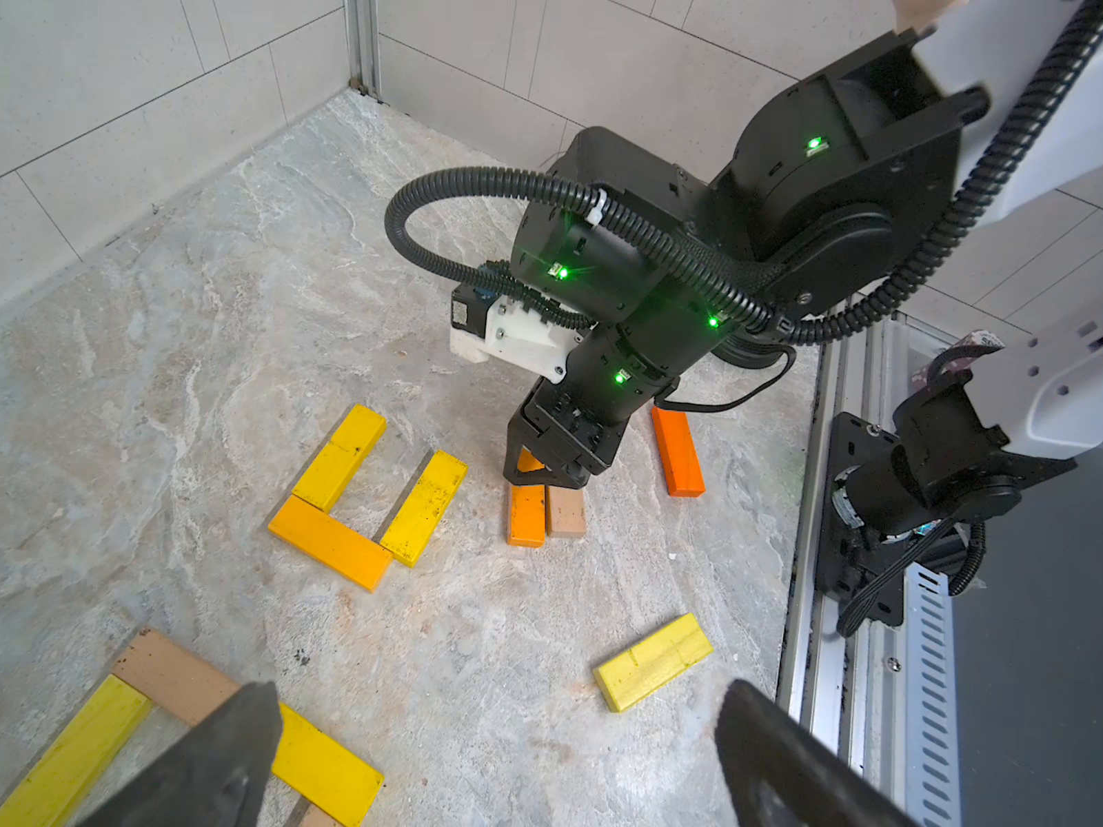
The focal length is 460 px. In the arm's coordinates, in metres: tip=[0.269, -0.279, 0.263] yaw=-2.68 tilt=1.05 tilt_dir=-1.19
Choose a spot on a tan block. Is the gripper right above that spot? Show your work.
Tan block: at (567, 511)
Going straight down, the gripper lands at: (444, 733)
Gap right in the picture ≈ 0.091 m
Gap up in the picture ≈ 0.146 m
Picture right, in the arm's axes = (cos(yaw), sin(yaw)) = (cos(-2.68), sin(-2.68)) = (-0.895, -0.445)
Picture up, in the arm's axes = (-sin(yaw), cos(yaw)) = (0.445, -0.895)
Move = gap right × picture right + gap up × picture up = 0.091 × (-0.895, -0.445) + 0.146 × (0.445, -0.895) = (-0.016, -0.171) m
New position = tip + move = (0.269, -0.279) + (-0.016, -0.171) = (0.253, -0.450) m
Length of the move = √((-0.016)² + (-0.171)²) = 0.172 m
Lined up (within 0.02 m)? 0.172 ≥ 0.02, so no
